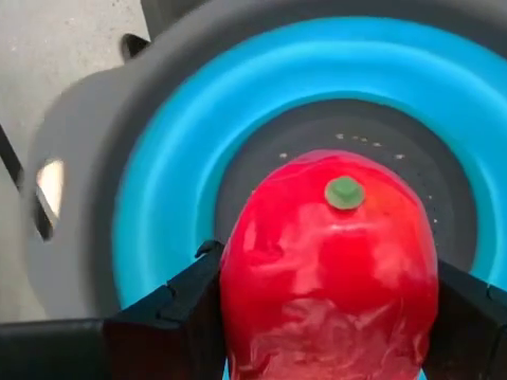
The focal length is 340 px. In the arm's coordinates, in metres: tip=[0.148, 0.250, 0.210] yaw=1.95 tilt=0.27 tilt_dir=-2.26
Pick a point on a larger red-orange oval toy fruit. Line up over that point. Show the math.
Larger red-orange oval toy fruit: pixel (329, 269)
Going straight down, the gripper lands at: (315, 253)
Gap right in the image: about 0.004 m
Gap up in the image: about 0.008 m, after correcting for the viewing angle (in raw pixels, the point is below the landing spot)
Image right, in the arm's axes = (cos(yaw), sin(yaw)) = (cos(1.95), sin(1.95)) = (-0.370, 0.929)
Image up, in the arm's axes = (-sin(yaw), cos(yaw)) = (-0.929, -0.370)
Move = gap right * image right + gap up * image up = 0.004 * (-0.370, 0.929) + 0.008 * (-0.929, -0.370) = (-0.009, 0.001) m
Target = tip + move = (0.148, 0.250) + (-0.009, 0.001) = (0.139, 0.251) m
Length of the move = sqrt((-0.009)^2 + 0.001^2) = 0.009 m
Lined up before the move (within 0.02 m)? 0.009 < 0.02, so yes
